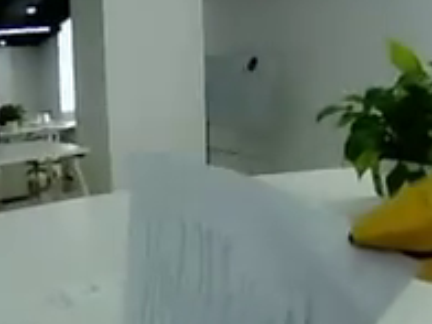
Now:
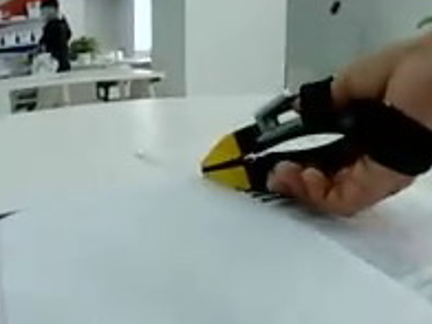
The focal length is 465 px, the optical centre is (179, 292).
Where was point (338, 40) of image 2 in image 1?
[255, 100]
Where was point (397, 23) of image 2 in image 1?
[310, 80]
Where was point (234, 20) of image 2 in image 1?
[154, 87]
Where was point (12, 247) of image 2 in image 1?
out of view
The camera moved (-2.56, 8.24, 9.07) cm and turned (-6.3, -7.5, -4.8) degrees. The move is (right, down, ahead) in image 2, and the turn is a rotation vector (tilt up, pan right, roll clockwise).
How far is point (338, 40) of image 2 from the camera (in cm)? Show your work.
Same point in image 1: (255, 100)
Lens distortion: too large to triangulate
Depth ≈ 293.3 cm
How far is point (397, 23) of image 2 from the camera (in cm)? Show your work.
Same point in image 1: (310, 80)
Lens distortion: too large to triangulate
Depth ≈ 245.3 cm
